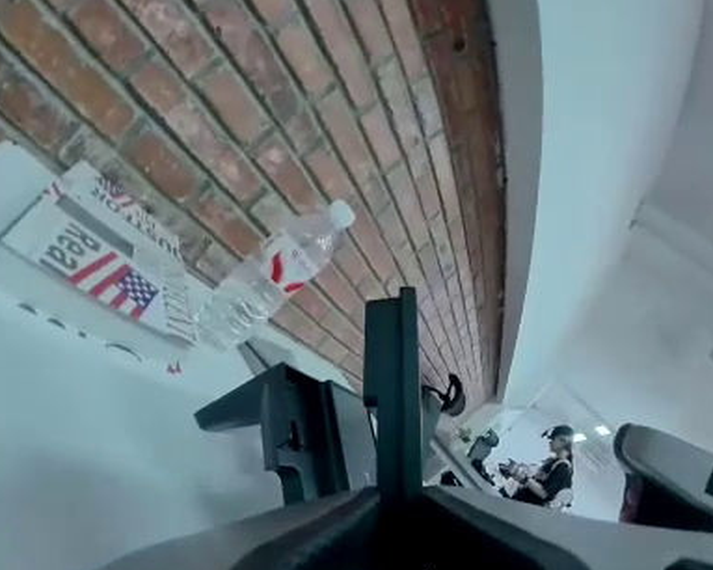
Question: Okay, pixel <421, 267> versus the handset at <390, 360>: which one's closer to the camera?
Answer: The handset at <390, 360> is the nearer one.

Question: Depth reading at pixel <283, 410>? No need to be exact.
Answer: It's about 0.16 meters away.

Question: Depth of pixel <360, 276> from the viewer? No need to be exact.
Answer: It's 0.66 meters away.

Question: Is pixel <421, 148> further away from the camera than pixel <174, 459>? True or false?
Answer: true

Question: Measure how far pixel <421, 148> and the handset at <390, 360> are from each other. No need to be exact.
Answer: They're about 0.56 meters apart.

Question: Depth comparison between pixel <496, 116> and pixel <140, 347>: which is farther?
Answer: Pixel <496, 116>.

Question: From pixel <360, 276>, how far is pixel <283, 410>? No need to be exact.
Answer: Approximately 0.51 meters.

